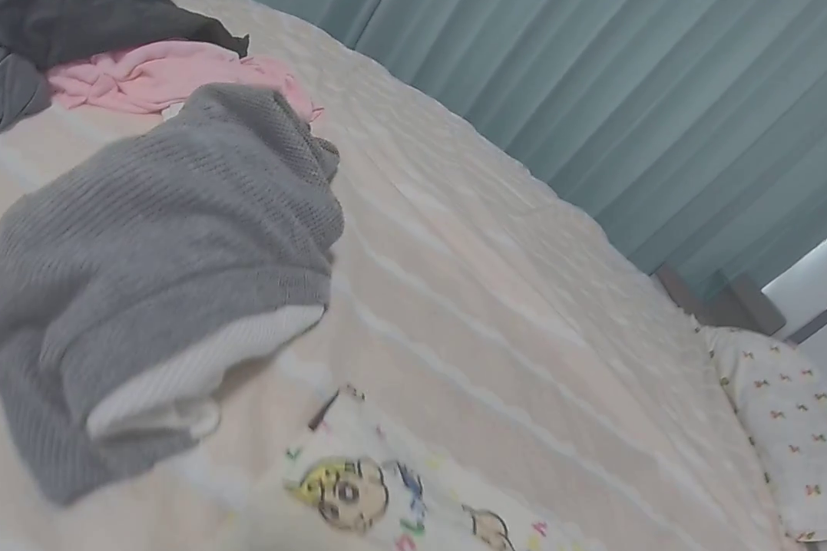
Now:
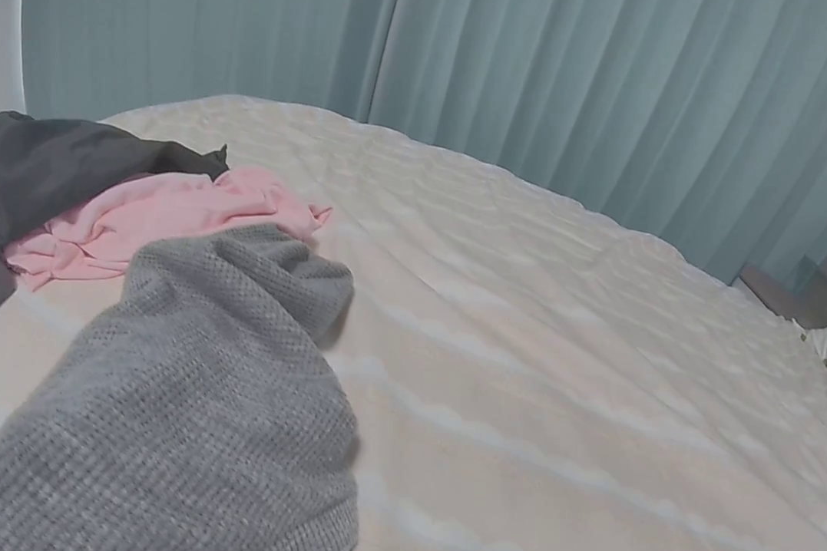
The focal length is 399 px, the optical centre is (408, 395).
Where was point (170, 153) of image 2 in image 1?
[210, 28]
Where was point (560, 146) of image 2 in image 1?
[525, 116]
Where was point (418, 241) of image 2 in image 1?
[387, 153]
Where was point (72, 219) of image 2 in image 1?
[117, 59]
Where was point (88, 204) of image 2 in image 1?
[135, 50]
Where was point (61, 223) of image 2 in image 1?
[106, 59]
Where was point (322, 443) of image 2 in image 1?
[324, 227]
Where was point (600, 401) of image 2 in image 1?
[506, 294]
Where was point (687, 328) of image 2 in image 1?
[591, 282]
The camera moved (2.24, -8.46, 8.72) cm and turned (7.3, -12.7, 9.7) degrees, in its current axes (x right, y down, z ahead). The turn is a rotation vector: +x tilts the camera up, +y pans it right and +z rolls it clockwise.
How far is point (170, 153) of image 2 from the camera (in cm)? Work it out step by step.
In image 1: (210, 28)
Lens distortion: too large to triangulate
Depth ≈ 27.1 cm
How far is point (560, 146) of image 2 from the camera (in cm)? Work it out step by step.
In image 1: (525, 116)
Lens distortion: too large to triangulate
Depth ≈ 98.3 cm
